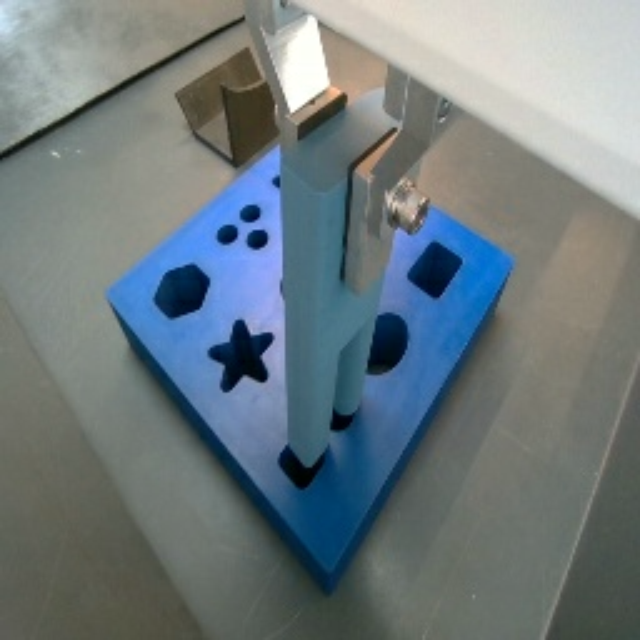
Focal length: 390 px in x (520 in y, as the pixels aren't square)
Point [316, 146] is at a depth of 12 centimeters.
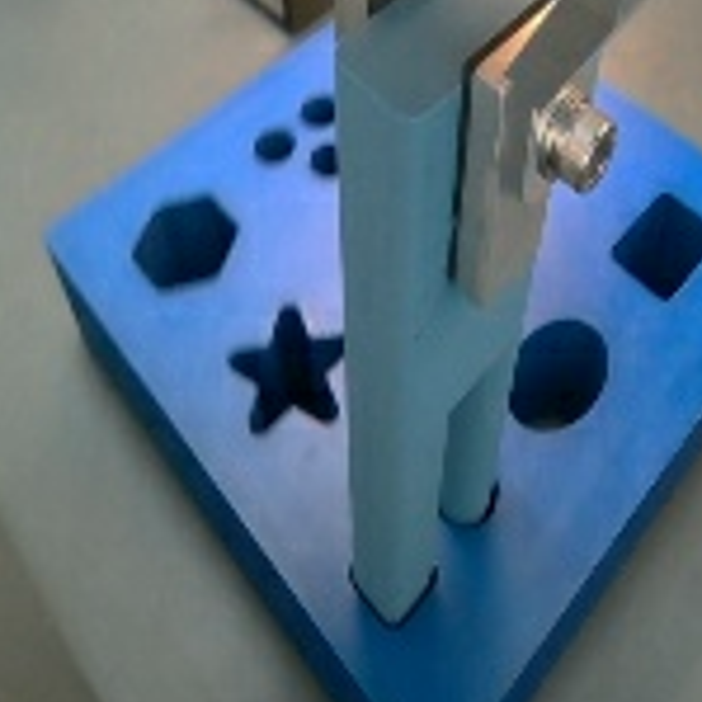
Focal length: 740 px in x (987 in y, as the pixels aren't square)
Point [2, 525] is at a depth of 30 centimeters.
